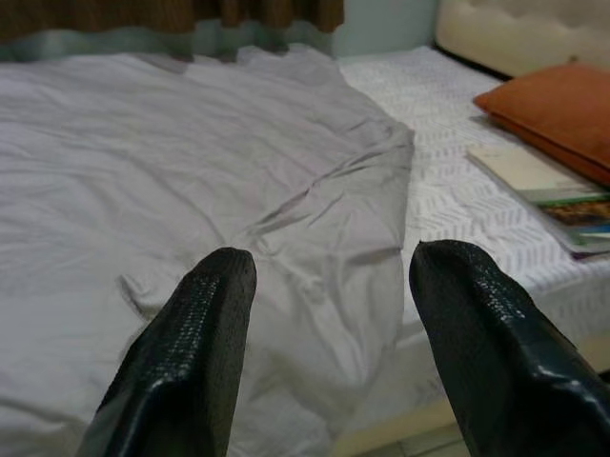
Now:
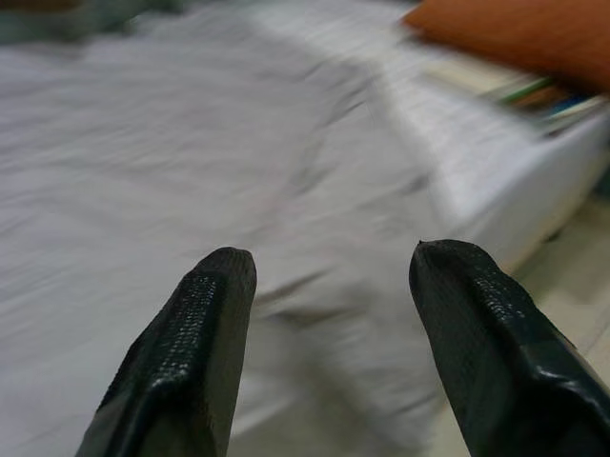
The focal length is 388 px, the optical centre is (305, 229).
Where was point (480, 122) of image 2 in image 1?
[499, 218]
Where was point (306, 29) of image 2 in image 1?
[383, 88]
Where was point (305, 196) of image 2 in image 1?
[258, 236]
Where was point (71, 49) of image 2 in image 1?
[178, 64]
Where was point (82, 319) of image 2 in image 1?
[39, 278]
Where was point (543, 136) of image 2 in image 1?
[567, 255]
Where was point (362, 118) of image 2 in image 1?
[361, 181]
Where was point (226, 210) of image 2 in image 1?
[201, 228]
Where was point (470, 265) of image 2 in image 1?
on the gripper
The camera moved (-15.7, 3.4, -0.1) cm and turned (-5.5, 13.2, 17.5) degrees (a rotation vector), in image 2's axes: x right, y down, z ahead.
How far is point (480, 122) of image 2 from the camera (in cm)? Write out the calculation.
In image 1: (499, 218)
Lens distortion: small
Without the rotation = (499, 218) rotated by (5.5, -13.2, -17.5) degrees = (384, 142)
Parallax in x = 384 - 480 = -96 px
Pixels from centre = 384 - 305 = 79 px
Depth = (focal length × move right - pixels from centre × move ahead) / parallax = (388 × (-15.7) - 79 × (-0.1)) / (-96) = (-6091.6 - (-7.9)) / (-96) = -6083.7 / (-96) = 63.4 cm
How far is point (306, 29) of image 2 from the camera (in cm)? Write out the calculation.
In image 1: (383, 88)
Lens distortion: small
Without the rotation = (383, 88) rotated by (5.5, -13.2, -17.5) degrees = (242, 42)
Parallax in x = 242 - 306 = -64 px
Pixels from centre = 242 - 305 = -63 px
Depth = (focal length × move right - pixels from centre × move ahead) / parallax = (388 × (-15.7) - (-63) × (-0.1)) / (-64) = (-6091.6 - 6.3) / (-64) = -6097.9 / (-64) = 95.3 cm
